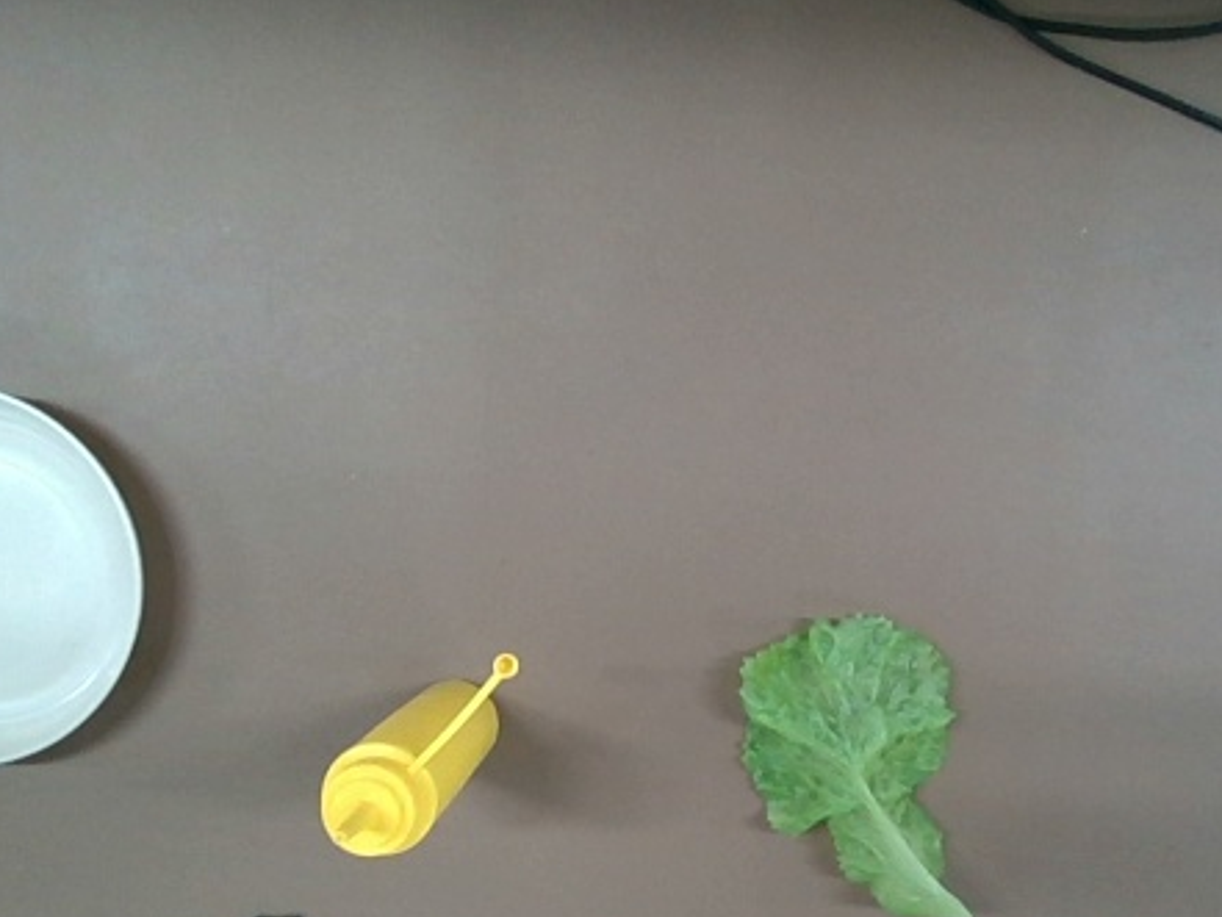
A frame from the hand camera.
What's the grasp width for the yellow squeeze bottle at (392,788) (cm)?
4.3
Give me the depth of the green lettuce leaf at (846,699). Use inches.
21.9
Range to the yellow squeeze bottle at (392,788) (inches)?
16.8
